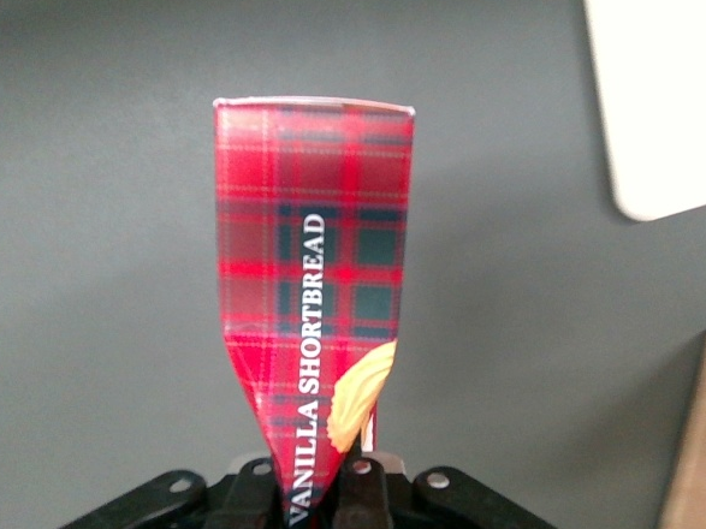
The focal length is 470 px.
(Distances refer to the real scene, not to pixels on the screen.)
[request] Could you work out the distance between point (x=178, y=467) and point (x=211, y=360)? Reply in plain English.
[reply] About 12.3 centimetres apart.
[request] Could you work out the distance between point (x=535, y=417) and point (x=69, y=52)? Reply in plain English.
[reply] Best guess: 56.2 centimetres.
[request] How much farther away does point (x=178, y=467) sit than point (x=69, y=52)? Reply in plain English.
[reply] 7.2 centimetres behind.
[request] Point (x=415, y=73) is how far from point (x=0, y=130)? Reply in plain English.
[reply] It's about 36.9 centimetres.
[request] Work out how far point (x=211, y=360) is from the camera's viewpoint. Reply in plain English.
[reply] Close to 45.8 centimetres.
